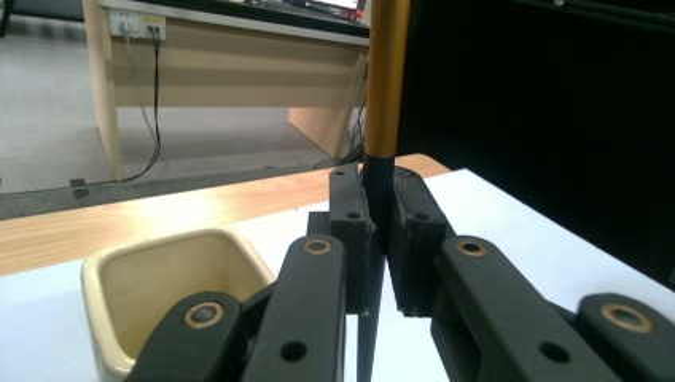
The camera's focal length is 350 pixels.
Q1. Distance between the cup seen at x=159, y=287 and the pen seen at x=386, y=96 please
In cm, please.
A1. They're about 18.8 cm apart.

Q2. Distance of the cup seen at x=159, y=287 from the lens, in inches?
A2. Approximately 8.1 in.

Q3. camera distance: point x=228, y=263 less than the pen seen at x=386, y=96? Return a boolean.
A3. False

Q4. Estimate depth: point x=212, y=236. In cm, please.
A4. Roughly 21.0 cm.

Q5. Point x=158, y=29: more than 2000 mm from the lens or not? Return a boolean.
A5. False

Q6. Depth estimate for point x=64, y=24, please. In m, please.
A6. Close to 3.245 m.

